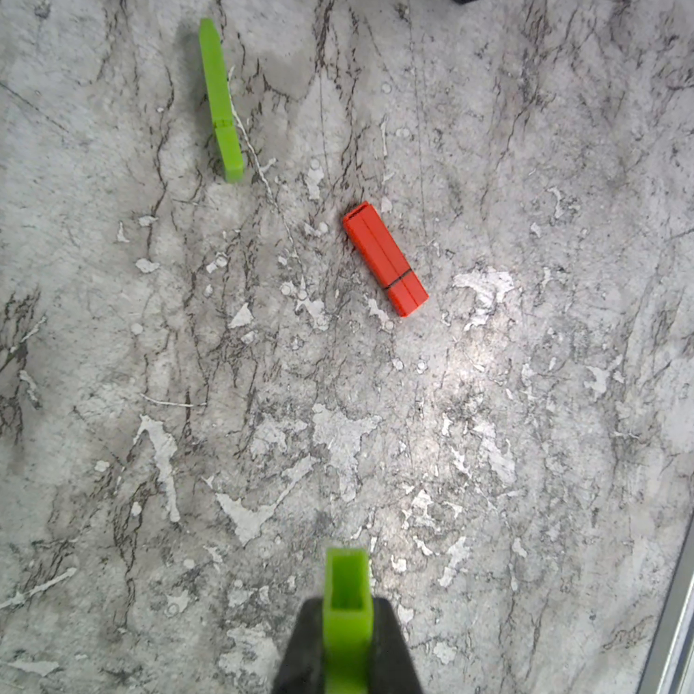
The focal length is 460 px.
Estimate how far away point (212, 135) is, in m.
0.21
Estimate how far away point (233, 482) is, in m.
0.22
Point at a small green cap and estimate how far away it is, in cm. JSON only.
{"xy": [347, 598], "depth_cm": 8.2}
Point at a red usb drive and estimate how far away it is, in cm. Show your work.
Location: (365, 228)
Opposite edges: (354, 210), (415, 308)
Span in the image = sqrt((415 - 354)**2 + (308 - 210)**2) = 115 px
Real span ~ 5.4 cm
Distance from the camera = focal length * real span / span in the image = 460 * 5.4 / 115 = 21.6 cm
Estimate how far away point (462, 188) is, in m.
0.24
